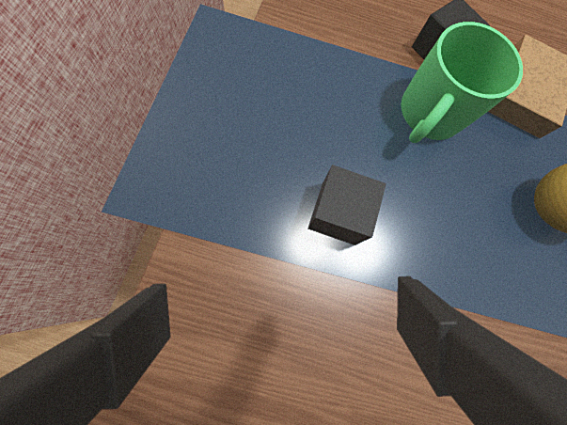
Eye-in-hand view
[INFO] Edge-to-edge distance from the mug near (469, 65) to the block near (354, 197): 5.5 centimetres
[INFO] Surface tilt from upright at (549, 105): 90°
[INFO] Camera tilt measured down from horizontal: 76°
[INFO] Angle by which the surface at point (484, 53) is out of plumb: 0°
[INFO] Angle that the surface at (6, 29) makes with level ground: 90°
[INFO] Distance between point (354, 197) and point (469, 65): 18.8 centimetres
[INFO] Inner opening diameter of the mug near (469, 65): 6.9 centimetres
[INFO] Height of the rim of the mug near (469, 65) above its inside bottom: 7.2 centimetres
